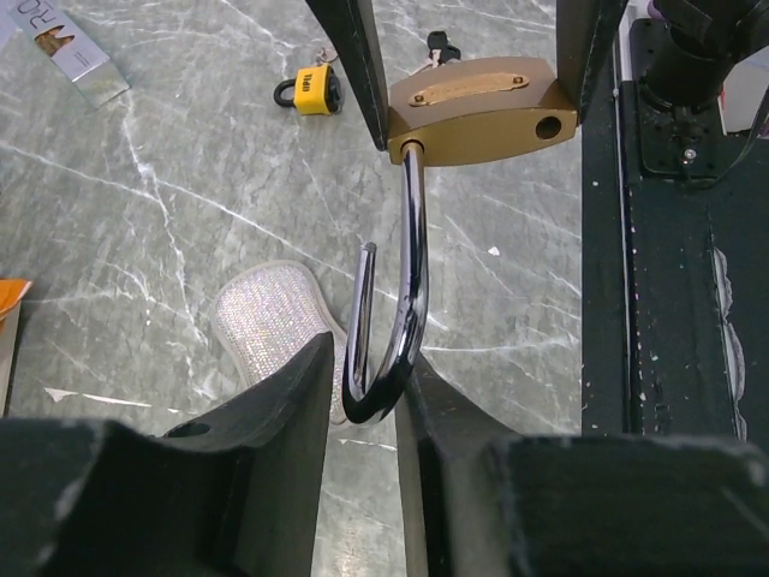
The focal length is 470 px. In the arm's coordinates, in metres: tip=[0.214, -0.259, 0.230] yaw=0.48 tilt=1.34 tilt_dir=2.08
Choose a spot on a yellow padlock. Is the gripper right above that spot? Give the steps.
Yellow padlock: at (316, 84)
Going straight down, the gripper lands at: (413, 446)
Gap right in the image ≈ -0.087 m
Gap up in the image ≈ 0.340 m
Image right, in the arm's axes = (cos(yaw), sin(yaw)) = (cos(0.48), sin(0.48)) = (0.887, 0.462)
Image up, in the arm's axes = (-sin(yaw), cos(yaw)) = (-0.462, 0.887)
Move = gap right × image right + gap up × image up = -0.087 × (0.887, 0.462) + 0.340 × (-0.462, 0.887) = (-0.234, 0.261) m
Goal = tip + move = (0.214, -0.259) + (-0.234, 0.261) = (-0.020, 0.002) m
Distance to move = √((-0.234)² + 0.261²) = 0.351 m
Lined up (within 0.02 m)? 0.351 ≥ 0.02, so no
